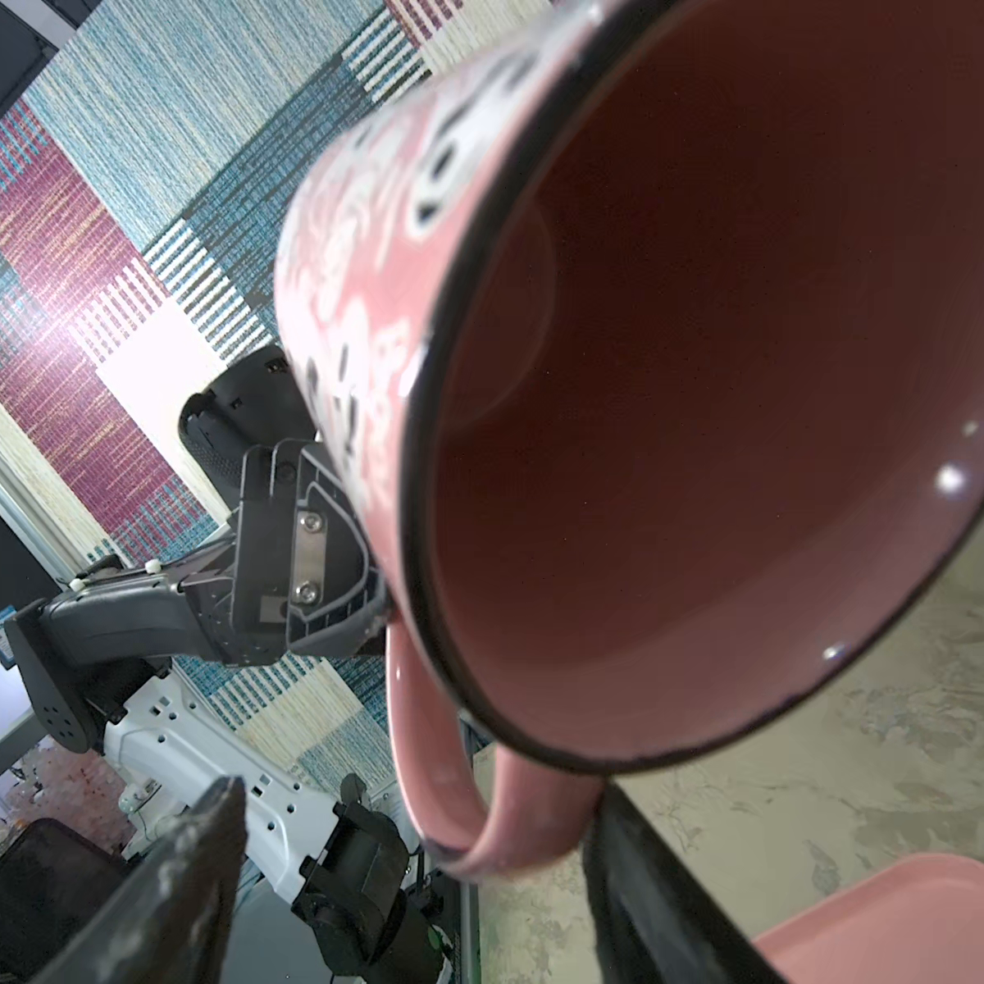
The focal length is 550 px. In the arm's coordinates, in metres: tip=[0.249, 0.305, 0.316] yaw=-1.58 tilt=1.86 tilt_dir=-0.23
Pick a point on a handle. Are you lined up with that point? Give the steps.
Handle: pixel (533, 831)
Going straight down, the gripper lands at: (432, 835)
Offset right in the picture ≈ 0.017 m
Offset up in the picture ≈ -0.012 m
Picture right, in the arm's axes = (cos(yaw), sin(yaw)) = (cos(-1.58), sin(-1.58)) = (-0.009, -1.000)
Picture up, in the arm's axes = (-sin(yaw), cos(yaw)) = (1.000, -0.009)
Move = offset right * picture right + offset up * picture up = 0.017 * (-0.009, -1.000) + (-0.012) * (1.000, -0.009) = (-0.012, -0.017) m
New position = tip + move = (0.249, 0.305) + (-0.012, -0.017) = (0.237, 0.288) m
Length of the move = sqrt((-0.012)^2 + (-0.017)^2) = 0.021 m
Lined up (within 0.02 m)? 0.021 >= 0.02, so no
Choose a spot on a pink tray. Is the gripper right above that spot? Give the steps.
Pink tray: pixel (932, 920)
Going straight down, the gripper lands at: (432, 835)
Offset right in the picture ≈ 0.104 m
Offset up in the picture ≈ 0.164 m (measured parallel to the ground, though from here the point appears below the landing spot)
Picture right, in the arm's axes = (cos(yaw), sin(yaw)) = (cos(-1.58), sin(-1.58)) = (-0.009, -1.000)
Picture up, in the arm's axes = (-sin(yaw), cos(yaw)) = (1.000, -0.009)
Move = offset right * picture right + offset up * picture up = 0.104 * (-0.009, -1.000) + 0.164 * (1.000, -0.009) = (0.163, -0.105) m
New position = tip + move = (0.249, 0.305) + (0.163, -0.105) = (0.412, 0.200) m
Length of the move = sqrt(0.163^2 + (-0.105)^2) = 0.194 m
Lined up (within 0.02 m)? 0.194 >= 0.02, so no
